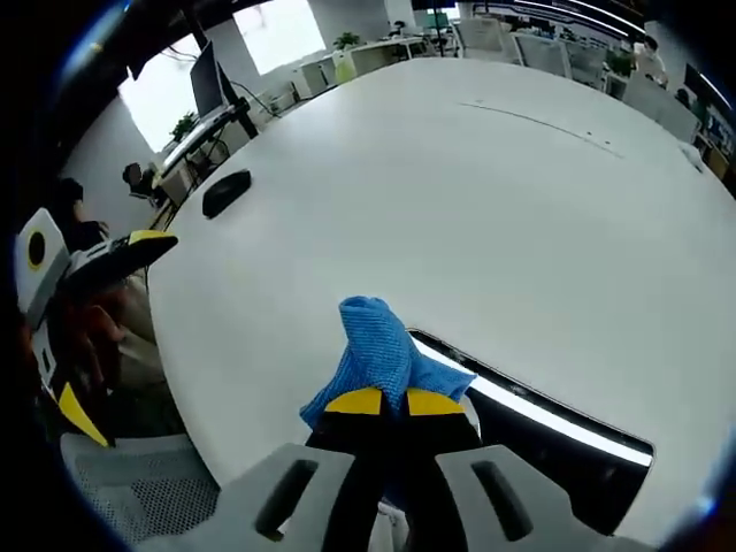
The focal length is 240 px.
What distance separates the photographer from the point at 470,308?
0.497 ft

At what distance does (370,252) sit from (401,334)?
3.96 inches

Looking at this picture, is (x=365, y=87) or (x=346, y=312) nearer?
(x=346, y=312)

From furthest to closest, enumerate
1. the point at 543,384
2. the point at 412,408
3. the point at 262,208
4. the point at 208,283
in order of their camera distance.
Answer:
1. the point at 262,208
2. the point at 208,283
3. the point at 543,384
4. the point at 412,408

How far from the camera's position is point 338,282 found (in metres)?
0.19

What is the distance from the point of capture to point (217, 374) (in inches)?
6.67

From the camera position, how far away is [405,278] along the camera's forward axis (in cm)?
17.5

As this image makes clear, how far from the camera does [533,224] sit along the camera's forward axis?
0.569ft

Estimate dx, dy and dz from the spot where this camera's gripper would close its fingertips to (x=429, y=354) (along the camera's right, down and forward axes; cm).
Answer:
(1.9, -1.1, 0.8)

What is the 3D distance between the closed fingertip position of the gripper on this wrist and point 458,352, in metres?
0.04

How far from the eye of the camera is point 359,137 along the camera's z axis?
0.32m

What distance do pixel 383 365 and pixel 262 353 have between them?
0.395 ft

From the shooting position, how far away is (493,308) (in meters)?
0.15

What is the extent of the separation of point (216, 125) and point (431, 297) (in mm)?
702

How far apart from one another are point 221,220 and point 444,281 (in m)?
0.34

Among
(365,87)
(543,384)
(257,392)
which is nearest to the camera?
(543,384)

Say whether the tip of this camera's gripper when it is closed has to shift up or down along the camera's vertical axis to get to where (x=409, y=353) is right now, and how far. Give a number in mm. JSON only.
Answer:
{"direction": "up", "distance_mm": 23}

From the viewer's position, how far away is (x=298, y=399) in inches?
5.70

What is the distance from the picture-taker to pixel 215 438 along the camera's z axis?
0.14m

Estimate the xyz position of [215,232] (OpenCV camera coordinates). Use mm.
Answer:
(-239, -68, 292)

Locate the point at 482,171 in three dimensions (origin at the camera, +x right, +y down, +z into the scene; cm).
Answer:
(10.9, -11.3, 22.0)

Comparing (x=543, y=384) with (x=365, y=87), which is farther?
(x=365, y=87)

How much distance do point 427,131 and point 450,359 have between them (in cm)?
29.7

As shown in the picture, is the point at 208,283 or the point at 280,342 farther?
the point at 208,283

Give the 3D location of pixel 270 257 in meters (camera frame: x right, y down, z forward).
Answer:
(-0.108, -0.022, 0.224)

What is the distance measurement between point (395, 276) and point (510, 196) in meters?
0.14

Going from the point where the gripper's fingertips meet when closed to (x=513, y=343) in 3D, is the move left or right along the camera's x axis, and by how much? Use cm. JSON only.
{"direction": "right", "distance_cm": 7.3}
